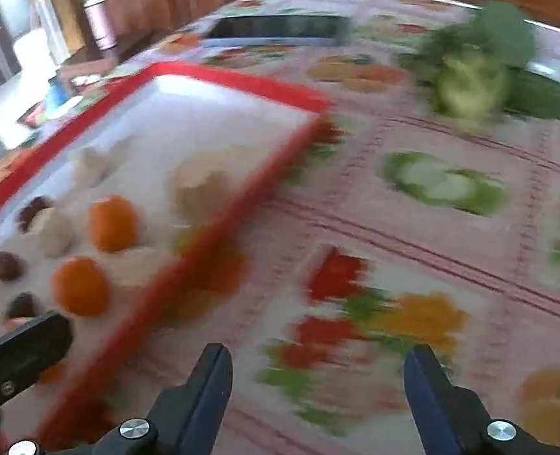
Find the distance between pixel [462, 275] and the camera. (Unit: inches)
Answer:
about 7.7 inches
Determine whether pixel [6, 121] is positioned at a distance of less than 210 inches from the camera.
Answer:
yes
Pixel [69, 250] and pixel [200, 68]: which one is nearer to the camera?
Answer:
pixel [69, 250]
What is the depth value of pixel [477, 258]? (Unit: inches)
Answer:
about 7.9 inches
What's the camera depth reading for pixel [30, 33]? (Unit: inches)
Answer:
about 133.3 inches
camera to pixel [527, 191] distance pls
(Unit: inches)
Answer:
about 8.9 inches
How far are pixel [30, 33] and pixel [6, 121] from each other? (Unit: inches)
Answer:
about 82.5 inches
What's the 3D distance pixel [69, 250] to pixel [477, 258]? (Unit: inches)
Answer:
about 10.0 inches
